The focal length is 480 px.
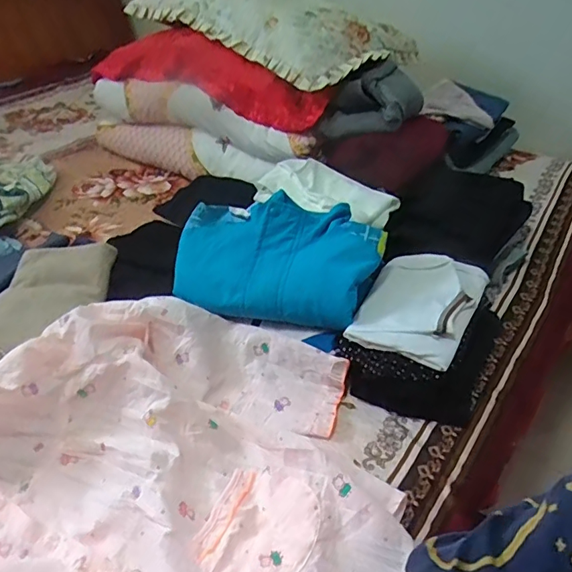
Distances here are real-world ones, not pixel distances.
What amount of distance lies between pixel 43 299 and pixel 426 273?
0.58 meters

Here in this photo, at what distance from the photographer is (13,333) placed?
683 mm

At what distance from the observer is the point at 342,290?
2.250 feet

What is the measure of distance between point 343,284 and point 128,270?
0.43 m

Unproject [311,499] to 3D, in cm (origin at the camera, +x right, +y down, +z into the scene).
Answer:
(2.8, 23.6, 53.7)

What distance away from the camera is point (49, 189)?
1198mm

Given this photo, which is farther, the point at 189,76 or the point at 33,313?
the point at 189,76

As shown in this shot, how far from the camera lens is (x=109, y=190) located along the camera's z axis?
3.958ft

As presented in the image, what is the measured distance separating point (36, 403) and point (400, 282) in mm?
521

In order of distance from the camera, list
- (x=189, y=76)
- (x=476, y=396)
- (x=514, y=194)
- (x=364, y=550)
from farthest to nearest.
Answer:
(x=189, y=76)
(x=514, y=194)
(x=476, y=396)
(x=364, y=550)

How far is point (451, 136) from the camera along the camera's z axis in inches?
44.09

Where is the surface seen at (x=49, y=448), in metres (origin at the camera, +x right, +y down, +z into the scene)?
(-0.297, 0.204, 0.610)

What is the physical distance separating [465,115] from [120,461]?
101.5 centimetres

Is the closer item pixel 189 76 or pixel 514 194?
pixel 514 194

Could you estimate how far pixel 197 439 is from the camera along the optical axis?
59.7cm

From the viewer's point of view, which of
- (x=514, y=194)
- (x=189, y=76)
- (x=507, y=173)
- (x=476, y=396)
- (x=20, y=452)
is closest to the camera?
(x=20, y=452)

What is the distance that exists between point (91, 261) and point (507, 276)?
0.71m

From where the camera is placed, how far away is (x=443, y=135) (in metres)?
1.10

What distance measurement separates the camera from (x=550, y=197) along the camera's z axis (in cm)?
108.0

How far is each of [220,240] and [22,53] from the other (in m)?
1.74

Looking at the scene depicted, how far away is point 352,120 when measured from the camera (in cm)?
101.7

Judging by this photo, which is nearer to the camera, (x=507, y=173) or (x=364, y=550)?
(x=364, y=550)

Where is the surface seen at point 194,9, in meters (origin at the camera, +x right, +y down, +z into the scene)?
(-0.212, -0.641, 1.123)
